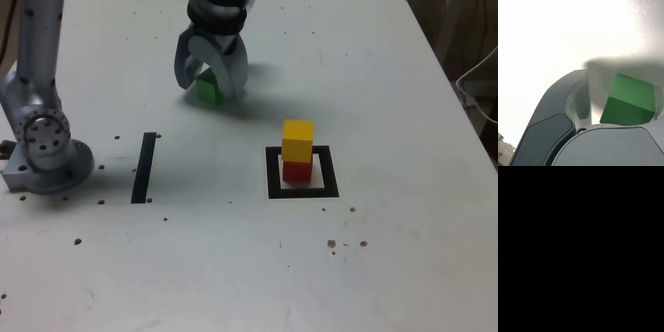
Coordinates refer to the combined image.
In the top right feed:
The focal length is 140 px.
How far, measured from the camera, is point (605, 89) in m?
0.159

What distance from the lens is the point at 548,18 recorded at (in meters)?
0.135

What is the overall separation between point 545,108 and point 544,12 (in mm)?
100

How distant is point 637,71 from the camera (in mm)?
132

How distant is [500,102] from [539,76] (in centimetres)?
14.7

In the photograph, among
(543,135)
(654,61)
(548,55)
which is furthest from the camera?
(548,55)

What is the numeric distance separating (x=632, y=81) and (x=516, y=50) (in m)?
0.146

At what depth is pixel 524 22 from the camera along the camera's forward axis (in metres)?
0.148

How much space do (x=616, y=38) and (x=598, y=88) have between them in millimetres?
64

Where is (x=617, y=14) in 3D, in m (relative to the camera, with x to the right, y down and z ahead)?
(0.030, -0.057, 0.110)

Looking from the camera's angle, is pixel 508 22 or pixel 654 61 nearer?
pixel 654 61

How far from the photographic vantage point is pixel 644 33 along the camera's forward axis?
0.362ft

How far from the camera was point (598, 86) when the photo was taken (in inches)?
6.35

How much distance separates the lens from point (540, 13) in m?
0.135

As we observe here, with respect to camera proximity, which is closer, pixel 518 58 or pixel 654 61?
pixel 654 61

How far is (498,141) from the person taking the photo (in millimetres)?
2590

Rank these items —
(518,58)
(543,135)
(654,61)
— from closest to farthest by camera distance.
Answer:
1. (543,135)
2. (654,61)
3. (518,58)

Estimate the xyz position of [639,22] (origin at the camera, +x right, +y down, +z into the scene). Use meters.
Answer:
(0.047, -0.049, 0.107)

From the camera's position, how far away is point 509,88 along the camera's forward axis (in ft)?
0.769

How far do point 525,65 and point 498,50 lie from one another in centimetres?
4.2

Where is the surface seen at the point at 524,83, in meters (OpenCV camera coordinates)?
(-0.087, 0.001, 0.212)

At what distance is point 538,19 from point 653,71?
0.126m

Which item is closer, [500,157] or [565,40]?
[565,40]
